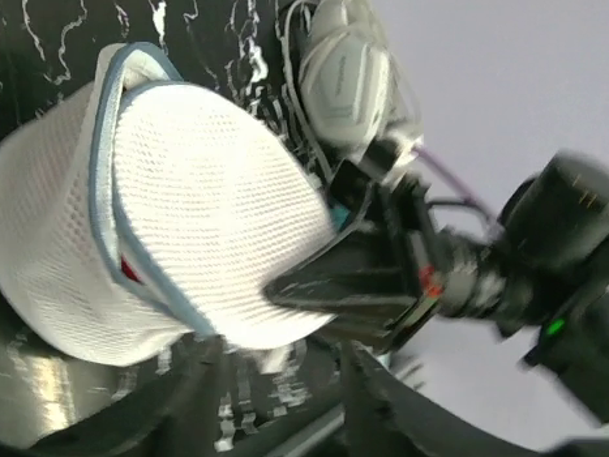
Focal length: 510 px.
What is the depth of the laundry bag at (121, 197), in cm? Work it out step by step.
Physical span ≈ 15.3 cm
Endpoints: (45, 114), (260, 349)
Apparent span = √((260 - 45)² + (349 - 114)²) = 319 px
Depth = focal length × physical span / apparent span = 510 × 15.3 / 319 = 24.5 cm
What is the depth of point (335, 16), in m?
0.53
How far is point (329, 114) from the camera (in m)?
0.53
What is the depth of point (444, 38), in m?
0.71
